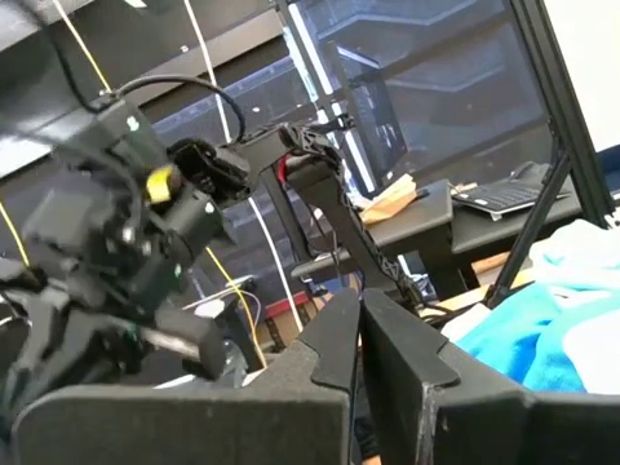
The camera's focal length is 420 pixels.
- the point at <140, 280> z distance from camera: 11 inches.
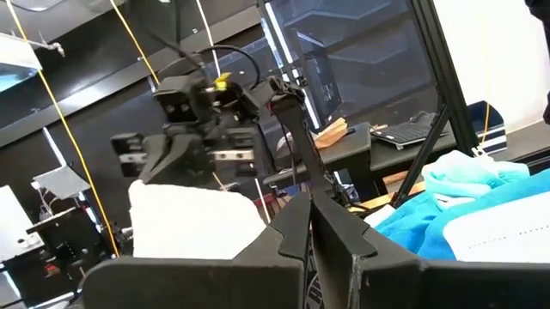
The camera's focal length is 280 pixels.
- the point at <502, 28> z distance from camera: 108 inches.
